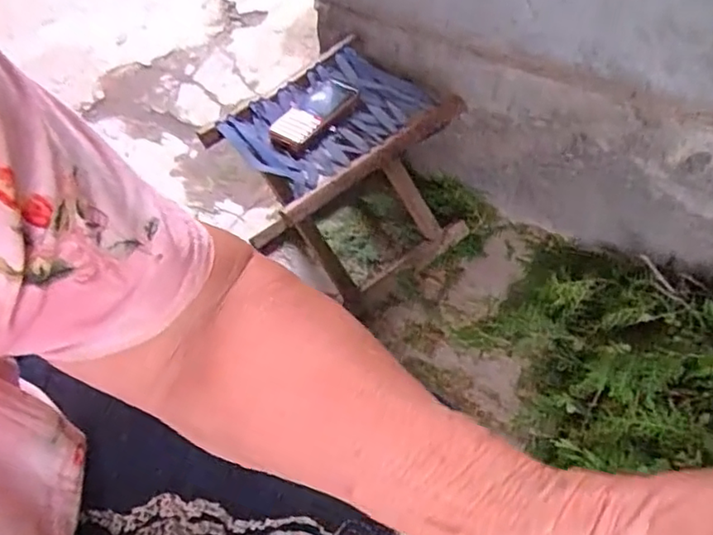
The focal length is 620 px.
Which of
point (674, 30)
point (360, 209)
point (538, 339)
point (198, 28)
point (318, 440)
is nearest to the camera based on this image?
point (318, 440)

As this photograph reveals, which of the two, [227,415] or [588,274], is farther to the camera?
[588,274]

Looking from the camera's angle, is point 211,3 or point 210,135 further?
point 211,3

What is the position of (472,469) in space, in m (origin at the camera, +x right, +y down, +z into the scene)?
(0.045, 0.078, 0.239)

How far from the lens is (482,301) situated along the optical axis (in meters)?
0.875

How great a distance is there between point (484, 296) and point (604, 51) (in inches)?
13.83

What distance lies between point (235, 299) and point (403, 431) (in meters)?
0.101

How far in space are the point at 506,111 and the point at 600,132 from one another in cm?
12.6

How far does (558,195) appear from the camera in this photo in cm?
86.0

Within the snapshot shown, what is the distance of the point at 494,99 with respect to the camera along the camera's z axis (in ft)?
2.678

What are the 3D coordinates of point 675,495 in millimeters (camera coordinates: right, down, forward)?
(107, 76, 207)

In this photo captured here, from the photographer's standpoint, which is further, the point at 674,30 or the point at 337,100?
the point at 337,100

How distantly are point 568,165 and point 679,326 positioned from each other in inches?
9.57

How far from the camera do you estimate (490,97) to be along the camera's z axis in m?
0.816

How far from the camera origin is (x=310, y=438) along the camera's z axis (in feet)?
0.871

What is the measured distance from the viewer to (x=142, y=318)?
274 millimetres

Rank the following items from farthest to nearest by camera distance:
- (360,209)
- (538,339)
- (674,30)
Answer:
1. (360,209)
2. (538,339)
3. (674,30)

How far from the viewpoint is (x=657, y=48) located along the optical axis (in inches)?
26.05

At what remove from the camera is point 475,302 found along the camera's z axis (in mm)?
875

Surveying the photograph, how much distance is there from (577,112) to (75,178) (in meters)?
0.655

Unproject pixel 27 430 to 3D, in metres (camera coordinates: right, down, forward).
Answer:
(-0.155, 0.077, 0.292)

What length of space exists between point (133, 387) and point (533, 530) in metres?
0.197

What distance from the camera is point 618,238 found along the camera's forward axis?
841 millimetres
